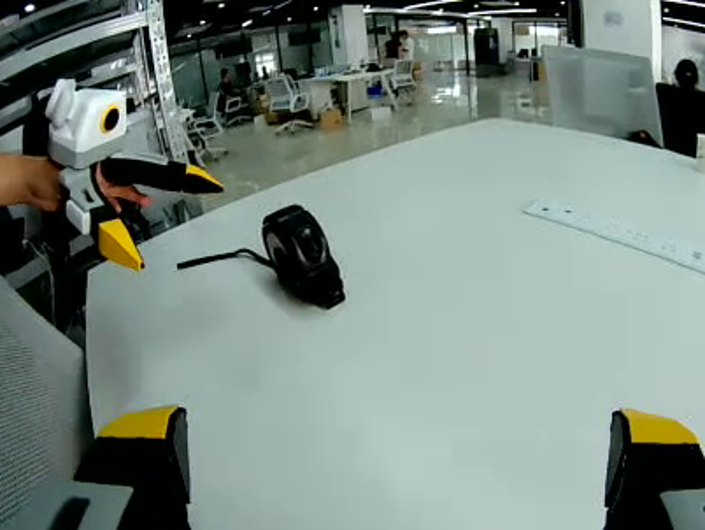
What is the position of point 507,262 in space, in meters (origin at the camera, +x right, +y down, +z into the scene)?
(0.170, -0.001, 0.384)

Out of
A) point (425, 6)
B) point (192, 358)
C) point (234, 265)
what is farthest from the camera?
point (425, 6)

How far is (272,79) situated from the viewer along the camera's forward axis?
487.7cm

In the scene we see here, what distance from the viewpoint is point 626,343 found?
0.249m

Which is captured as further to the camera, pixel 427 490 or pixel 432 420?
pixel 432 420

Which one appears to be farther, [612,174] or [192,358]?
[612,174]

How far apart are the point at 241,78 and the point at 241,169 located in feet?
8.950

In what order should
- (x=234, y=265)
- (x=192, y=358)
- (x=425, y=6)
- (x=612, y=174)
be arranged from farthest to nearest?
1. (x=425, y=6)
2. (x=612, y=174)
3. (x=234, y=265)
4. (x=192, y=358)

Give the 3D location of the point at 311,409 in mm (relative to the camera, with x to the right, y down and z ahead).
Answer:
(-33, 108, 262)

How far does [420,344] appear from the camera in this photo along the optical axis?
0.303m

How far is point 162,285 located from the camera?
0.444m

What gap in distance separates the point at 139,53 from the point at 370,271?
150.8 cm

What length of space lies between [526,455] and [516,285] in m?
0.191

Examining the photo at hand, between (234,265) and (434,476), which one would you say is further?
(234,265)

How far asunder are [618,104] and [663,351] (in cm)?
113.2

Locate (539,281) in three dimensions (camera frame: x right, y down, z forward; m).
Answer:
(0.189, 0.020, 0.344)

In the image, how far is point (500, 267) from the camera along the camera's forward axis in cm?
37.6

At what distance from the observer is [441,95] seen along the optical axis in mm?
4700

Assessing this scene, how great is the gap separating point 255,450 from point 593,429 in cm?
23.3

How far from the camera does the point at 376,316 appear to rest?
1.123ft

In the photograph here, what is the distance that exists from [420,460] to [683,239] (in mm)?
446

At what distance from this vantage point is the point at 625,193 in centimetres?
48.6

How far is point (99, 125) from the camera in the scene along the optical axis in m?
0.257
